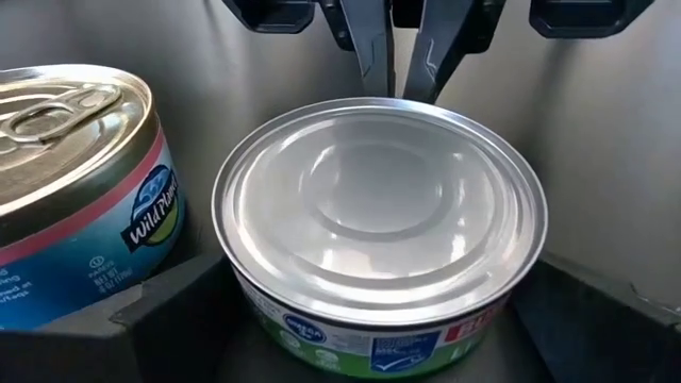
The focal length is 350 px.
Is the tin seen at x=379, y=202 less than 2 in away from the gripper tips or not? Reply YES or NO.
YES

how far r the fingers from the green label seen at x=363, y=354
3.9 cm

